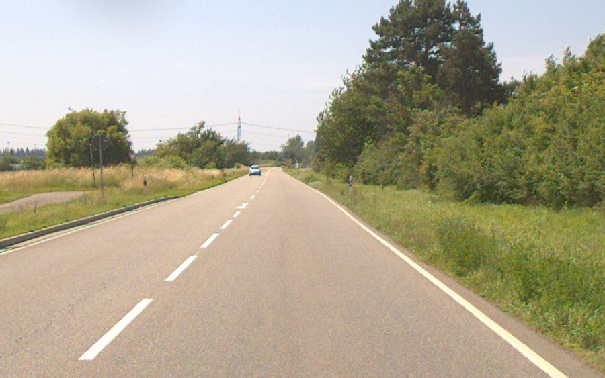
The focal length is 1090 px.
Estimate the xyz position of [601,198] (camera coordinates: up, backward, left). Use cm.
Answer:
(-22, -2615, -721)

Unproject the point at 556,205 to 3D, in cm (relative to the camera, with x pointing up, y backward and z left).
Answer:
(-40, -2761, -647)

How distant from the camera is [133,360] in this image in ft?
28.3

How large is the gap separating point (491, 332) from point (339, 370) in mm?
2303

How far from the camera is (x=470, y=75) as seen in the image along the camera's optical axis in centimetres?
6948

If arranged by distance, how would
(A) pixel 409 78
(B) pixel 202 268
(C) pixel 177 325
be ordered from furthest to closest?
(A) pixel 409 78, (B) pixel 202 268, (C) pixel 177 325

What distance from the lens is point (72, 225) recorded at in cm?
2890

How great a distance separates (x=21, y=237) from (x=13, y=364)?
50.1 feet

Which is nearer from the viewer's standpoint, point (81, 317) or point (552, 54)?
point (81, 317)

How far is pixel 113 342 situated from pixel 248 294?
3572 mm

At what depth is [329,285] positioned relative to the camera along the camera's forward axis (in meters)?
13.9

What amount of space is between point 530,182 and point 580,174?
180 inches

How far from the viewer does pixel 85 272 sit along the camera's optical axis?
632 inches

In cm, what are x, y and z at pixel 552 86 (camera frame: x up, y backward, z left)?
(278, -3054, -707)

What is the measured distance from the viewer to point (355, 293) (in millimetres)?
12995

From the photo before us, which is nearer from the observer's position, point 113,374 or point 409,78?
point 113,374

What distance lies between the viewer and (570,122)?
28.1m

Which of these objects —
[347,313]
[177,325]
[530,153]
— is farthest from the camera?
[530,153]

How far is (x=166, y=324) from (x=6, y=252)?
1054 centimetres

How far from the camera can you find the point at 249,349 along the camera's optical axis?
9.07 metres

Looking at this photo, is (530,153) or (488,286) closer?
(488,286)

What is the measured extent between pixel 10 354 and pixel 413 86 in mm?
67462

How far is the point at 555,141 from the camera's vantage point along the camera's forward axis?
28081mm
